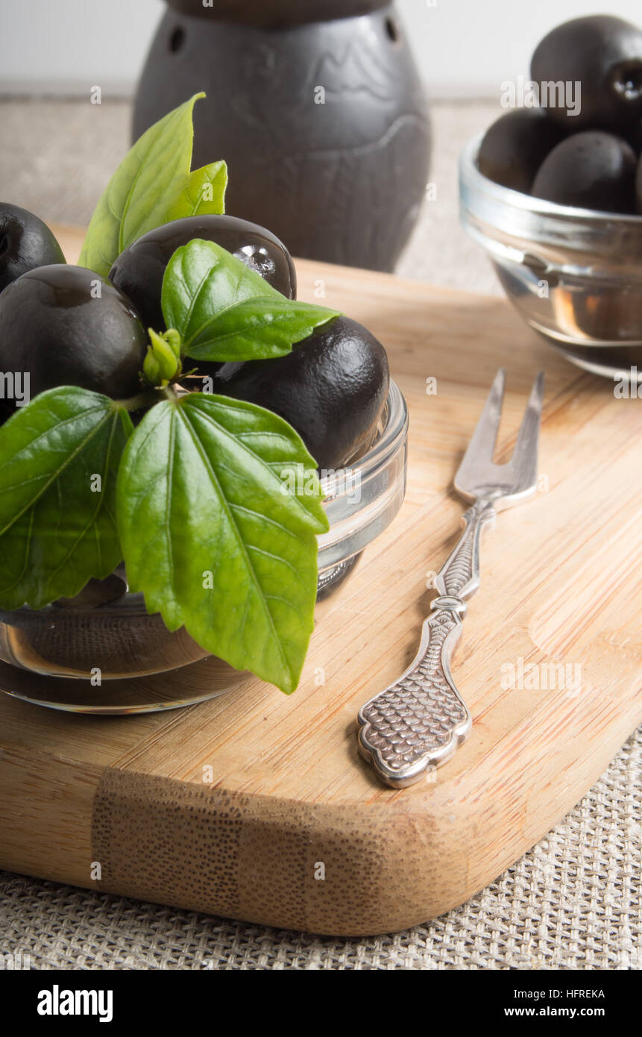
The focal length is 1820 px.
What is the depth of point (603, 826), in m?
0.364
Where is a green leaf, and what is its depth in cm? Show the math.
Pixel: (224, 530)
Edges: (183, 398), (282, 690)
Span in the image = √((282 - 183)² + (690 - 398)²) = 308 px
Actual span ≈ 5.2 cm
Distance = focal length · actual span / span in the image = 1820 · 5.2 / 308 = 30.7 cm
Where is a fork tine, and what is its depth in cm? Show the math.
Pixel: (528, 440)
Edges: (519, 492), (539, 371)
Span in the image = √((539 - 519)² + (492 - 371)²) = 123 px
Actual span ≈ 3.0 cm
Distance = focal length · actual span / span in the image = 1820 · 3.0 / 123 = 44.4 cm
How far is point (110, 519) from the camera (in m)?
0.308
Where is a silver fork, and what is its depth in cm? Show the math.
Pixel: (429, 680)
Edges: (392, 786), (541, 372)
Span in the image = √((541 - 392)² + (786 - 372)²) = 440 px
Actual span ≈ 8.7 cm
Distance = focal length · actual span / span in the image = 1820 · 8.7 / 440 = 36.0 cm
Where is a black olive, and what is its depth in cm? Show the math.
Pixel: (316, 388)
Edges: (183, 365), (385, 396)
Span in the image = √((385 - 183)² + (396 - 365)²) = 204 px
Actual span ≈ 3.6 cm
Distance = focal length · actual span / span in the image = 1820 · 3.6 / 204 = 32.1 cm
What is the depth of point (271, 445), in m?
0.307
